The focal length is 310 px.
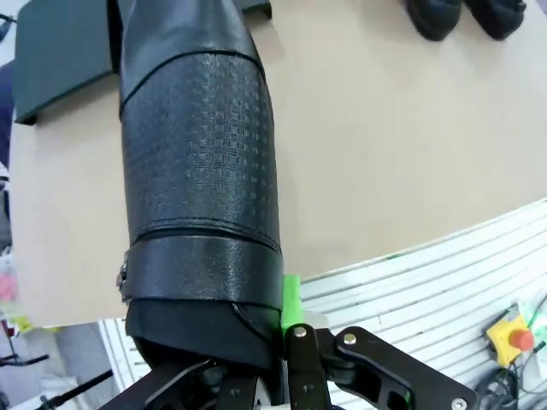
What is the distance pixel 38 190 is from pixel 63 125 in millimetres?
120

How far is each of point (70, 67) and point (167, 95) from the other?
0.42 meters

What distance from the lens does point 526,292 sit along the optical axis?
1.570 feet

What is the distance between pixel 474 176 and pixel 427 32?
24.0 centimetres

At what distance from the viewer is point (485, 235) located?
503 millimetres

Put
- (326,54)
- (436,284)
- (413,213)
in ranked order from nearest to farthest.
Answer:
1. (413,213)
2. (326,54)
3. (436,284)

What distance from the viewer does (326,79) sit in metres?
0.41

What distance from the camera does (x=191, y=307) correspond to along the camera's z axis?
9.5cm

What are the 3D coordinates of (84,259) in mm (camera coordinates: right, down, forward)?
(-290, 75, 401)

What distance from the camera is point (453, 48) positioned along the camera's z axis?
1.355 ft

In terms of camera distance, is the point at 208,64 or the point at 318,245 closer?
the point at 208,64

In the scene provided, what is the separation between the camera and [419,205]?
1.263 ft

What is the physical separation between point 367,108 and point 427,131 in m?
0.09

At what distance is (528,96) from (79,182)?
77.3cm

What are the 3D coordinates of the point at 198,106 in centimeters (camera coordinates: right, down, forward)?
(-2.8, -3.7, 10.4)

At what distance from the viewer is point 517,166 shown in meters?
0.38

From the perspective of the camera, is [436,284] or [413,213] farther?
[436,284]

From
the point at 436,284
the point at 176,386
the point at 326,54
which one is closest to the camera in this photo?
the point at 176,386

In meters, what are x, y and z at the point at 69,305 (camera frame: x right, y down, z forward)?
(-0.325, 0.150, 0.394)

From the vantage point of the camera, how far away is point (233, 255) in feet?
0.33

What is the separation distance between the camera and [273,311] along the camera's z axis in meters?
0.11

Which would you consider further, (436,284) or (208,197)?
(436,284)

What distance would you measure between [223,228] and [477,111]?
470mm
